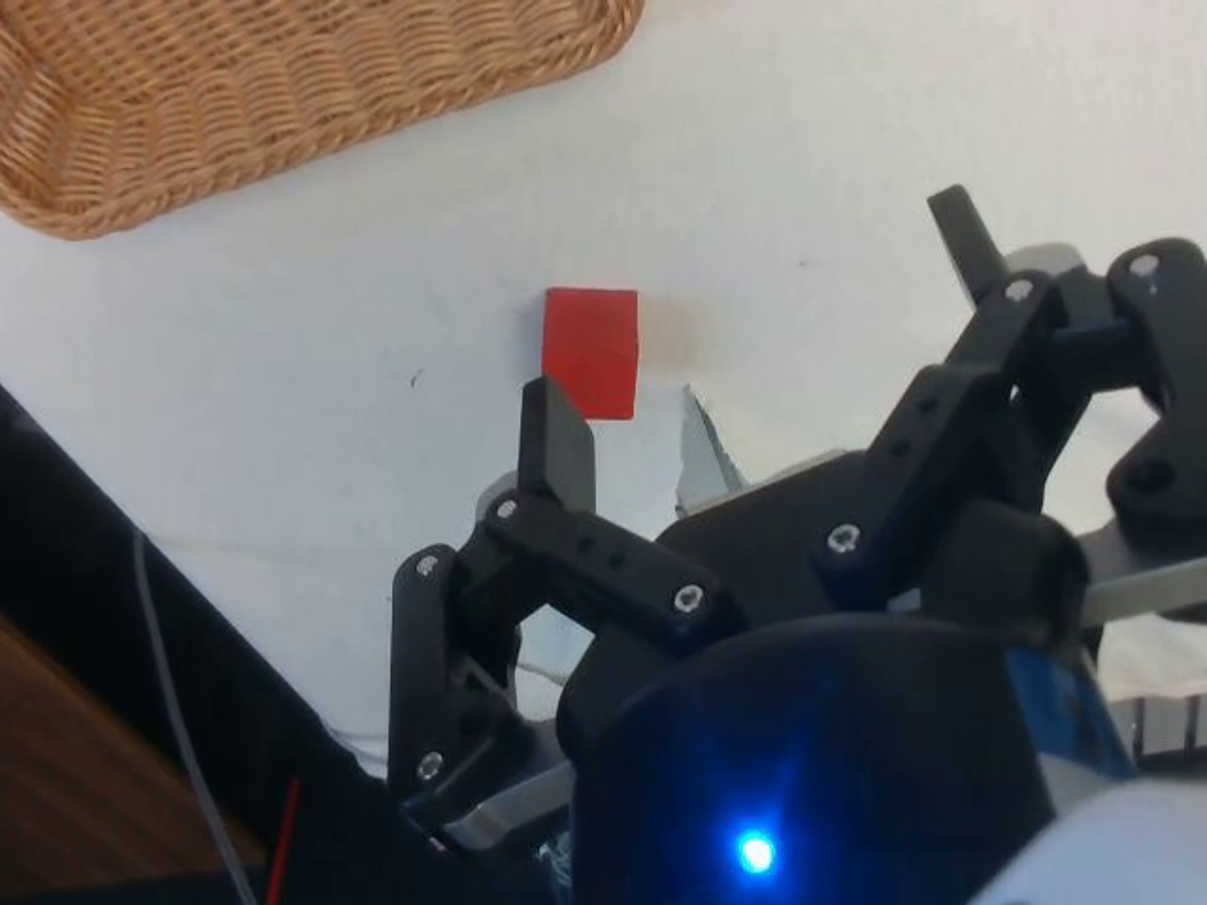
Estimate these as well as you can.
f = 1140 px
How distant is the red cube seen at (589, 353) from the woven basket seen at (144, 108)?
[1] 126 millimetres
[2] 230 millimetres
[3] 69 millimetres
[2] 230 millimetres
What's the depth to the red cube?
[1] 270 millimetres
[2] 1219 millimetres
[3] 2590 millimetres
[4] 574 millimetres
[4] 574 millimetres
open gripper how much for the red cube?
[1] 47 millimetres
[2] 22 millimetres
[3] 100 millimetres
[1] 47 millimetres
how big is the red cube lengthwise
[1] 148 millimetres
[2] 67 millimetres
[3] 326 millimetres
[2] 67 millimetres
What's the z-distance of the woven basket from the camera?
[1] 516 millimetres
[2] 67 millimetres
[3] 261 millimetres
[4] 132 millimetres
[1] 516 millimetres
